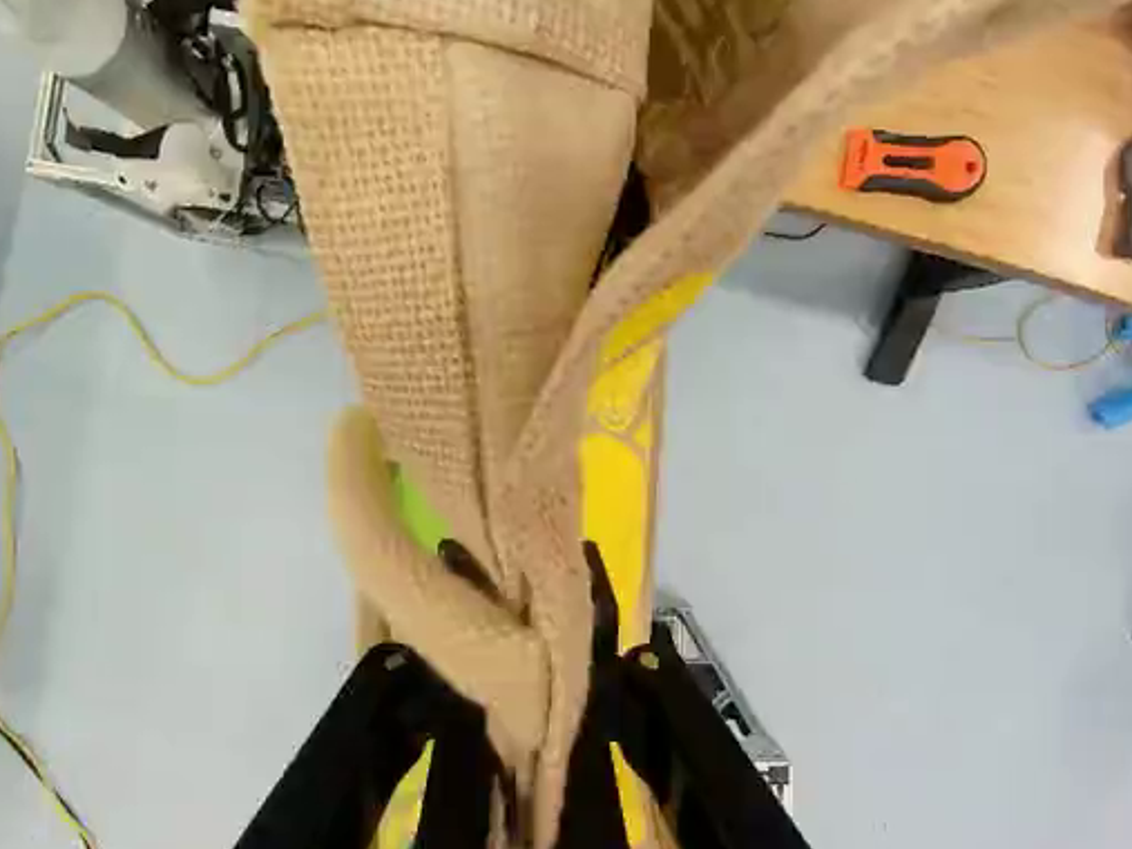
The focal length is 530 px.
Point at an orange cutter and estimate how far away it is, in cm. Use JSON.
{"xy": [927, 166], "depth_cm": 41.9}
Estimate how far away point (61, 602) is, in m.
1.291
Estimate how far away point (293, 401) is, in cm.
122.4
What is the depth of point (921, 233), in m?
0.438
